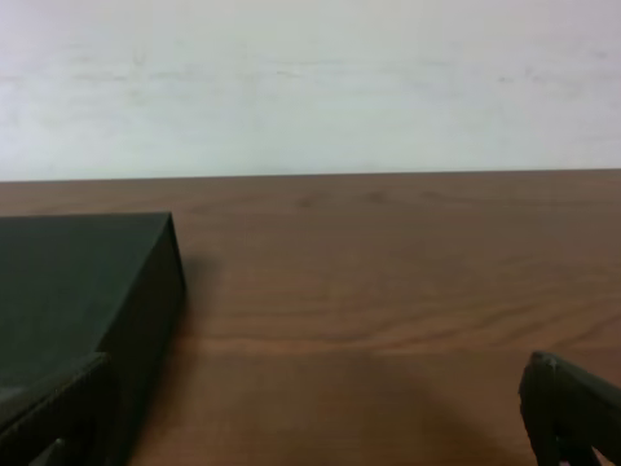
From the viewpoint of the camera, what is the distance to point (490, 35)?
53.4 cm

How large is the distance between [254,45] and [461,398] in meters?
0.467

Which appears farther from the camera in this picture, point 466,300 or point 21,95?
point 21,95

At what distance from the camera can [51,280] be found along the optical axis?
277mm

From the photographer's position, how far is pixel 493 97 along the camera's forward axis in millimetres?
574

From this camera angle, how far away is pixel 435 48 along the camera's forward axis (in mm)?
541

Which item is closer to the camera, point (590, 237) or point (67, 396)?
point (67, 396)

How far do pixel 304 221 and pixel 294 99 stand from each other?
0.598ft

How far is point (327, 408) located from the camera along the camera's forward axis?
283 millimetres

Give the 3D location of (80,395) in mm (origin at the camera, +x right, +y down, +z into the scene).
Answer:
(-46, 32, 83)

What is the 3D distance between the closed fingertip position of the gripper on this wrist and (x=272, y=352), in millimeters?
241

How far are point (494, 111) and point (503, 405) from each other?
0.437 meters

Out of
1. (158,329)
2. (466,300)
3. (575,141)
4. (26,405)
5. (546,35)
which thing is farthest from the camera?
(575,141)

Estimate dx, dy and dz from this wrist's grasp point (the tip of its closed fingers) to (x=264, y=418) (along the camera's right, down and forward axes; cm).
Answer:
(-3.1, 8.8, 18.2)

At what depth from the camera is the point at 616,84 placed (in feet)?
1.869

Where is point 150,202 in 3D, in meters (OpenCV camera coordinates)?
(-0.210, -0.040, 0.554)

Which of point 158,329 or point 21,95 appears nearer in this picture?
point 158,329

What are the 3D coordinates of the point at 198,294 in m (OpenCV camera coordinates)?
(-0.103, 0.057, 0.388)

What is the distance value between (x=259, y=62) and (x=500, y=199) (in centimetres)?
36.2

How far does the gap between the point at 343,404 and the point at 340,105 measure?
1.354 ft

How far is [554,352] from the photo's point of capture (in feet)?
1.053

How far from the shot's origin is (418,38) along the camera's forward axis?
53.4 centimetres

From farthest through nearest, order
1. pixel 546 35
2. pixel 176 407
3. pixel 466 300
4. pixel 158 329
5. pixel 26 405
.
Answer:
pixel 546 35 → pixel 466 300 → pixel 158 329 → pixel 176 407 → pixel 26 405

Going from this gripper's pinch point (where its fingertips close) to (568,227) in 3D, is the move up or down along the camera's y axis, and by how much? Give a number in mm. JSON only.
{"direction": "up", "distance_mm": 41}

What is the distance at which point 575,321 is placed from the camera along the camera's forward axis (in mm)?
350

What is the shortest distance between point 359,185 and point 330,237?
147 mm

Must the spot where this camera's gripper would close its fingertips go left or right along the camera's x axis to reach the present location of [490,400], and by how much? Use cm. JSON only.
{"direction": "right", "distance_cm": 12.3}
